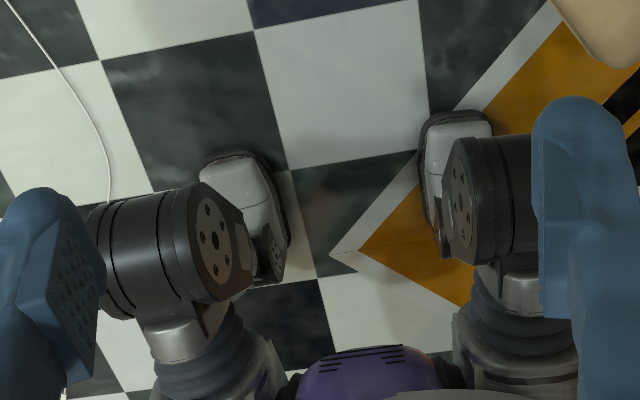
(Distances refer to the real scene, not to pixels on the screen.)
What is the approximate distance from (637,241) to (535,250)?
47.2cm

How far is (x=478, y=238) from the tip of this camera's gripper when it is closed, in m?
0.41

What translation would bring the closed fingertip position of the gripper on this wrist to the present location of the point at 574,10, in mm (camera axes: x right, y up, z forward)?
(155, 112, 213)

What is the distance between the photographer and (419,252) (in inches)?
38.81

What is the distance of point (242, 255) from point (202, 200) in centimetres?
10.6

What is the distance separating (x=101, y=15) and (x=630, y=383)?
0.83 meters

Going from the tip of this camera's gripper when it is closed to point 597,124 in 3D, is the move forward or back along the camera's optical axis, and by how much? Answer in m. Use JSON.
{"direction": "back", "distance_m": 0.025}

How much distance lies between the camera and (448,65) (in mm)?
811

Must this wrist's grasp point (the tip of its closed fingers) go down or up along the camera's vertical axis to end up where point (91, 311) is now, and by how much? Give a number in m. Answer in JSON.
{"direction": "down", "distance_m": 0.025}

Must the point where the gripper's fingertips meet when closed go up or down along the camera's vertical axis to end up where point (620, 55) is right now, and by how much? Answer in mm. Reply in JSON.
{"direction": "up", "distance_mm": 87}

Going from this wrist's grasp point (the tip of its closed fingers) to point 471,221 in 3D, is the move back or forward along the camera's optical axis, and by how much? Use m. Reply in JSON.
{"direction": "forward", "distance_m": 0.393}

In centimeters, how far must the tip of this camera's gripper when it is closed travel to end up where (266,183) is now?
74.8

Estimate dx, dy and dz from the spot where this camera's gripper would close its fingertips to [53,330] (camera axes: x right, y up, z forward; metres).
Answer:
(-0.045, -0.025, -0.029)

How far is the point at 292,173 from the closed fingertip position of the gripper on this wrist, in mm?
772

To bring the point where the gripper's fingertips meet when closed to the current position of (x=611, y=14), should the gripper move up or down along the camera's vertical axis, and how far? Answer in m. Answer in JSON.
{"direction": "up", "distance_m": 0.107}

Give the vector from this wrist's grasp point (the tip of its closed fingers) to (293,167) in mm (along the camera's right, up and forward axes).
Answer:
(-37, 49, 764)

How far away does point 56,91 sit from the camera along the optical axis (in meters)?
0.84

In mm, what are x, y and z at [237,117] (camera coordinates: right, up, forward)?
(-121, 121, 856)

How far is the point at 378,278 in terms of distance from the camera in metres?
1.02

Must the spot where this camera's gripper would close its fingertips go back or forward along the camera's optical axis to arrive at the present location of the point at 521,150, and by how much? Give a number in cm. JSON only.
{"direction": "forward", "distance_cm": 38.8}
